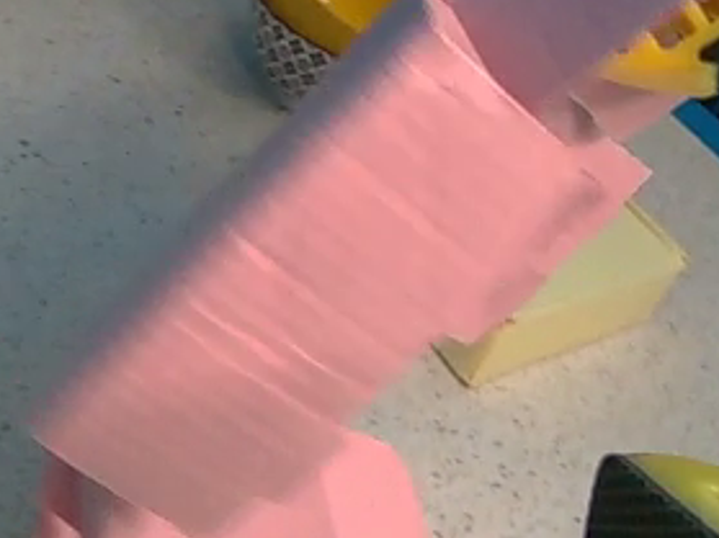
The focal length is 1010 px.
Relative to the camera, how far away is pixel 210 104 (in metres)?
0.529

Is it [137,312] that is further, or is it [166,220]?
[166,220]

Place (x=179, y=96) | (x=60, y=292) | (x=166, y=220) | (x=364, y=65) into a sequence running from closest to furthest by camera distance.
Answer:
1. (x=364, y=65)
2. (x=60, y=292)
3. (x=166, y=220)
4. (x=179, y=96)

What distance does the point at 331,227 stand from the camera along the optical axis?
0.162 metres

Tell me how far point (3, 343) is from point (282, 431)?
225 millimetres

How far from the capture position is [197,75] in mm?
540

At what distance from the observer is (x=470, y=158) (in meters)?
0.157

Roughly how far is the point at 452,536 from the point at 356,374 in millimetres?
254

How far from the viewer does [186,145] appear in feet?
1.630

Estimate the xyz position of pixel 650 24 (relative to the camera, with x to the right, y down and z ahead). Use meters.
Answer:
(0.043, -0.037, 0.154)

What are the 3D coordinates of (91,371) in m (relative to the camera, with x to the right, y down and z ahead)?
(-0.046, 0.018, 0.172)

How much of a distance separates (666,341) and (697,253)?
9.8 centimetres

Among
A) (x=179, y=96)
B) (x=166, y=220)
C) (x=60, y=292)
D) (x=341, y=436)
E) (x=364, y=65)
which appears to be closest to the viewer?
(x=364, y=65)

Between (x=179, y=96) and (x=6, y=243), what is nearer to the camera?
(x=6, y=243)

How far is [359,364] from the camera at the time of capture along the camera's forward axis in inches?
6.89

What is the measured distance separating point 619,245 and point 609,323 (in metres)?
0.039

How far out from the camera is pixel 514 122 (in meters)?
0.155

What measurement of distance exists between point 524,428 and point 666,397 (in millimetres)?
100

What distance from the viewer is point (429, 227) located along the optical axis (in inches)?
6.40

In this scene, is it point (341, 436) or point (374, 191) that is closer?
point (374, 191)

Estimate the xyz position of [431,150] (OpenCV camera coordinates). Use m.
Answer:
(0.011, -0.018, 0.156)

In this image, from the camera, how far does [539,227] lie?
165 mm

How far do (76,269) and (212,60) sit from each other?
0.190 m
